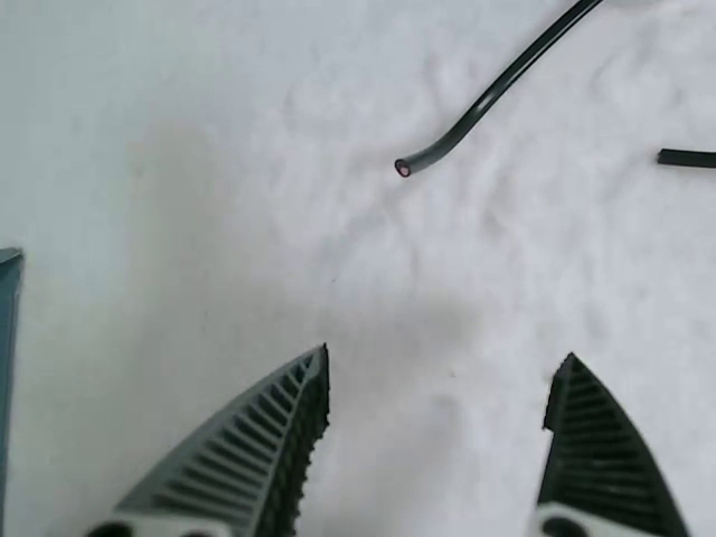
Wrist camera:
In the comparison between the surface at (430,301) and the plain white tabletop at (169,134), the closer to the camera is the surface at (430,301).
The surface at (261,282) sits 16 centimetres from the camera.
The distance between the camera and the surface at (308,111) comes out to 17 centimetres.
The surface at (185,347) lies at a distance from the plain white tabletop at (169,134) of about 7 centimetres.
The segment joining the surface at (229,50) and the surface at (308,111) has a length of 4 centimetres.
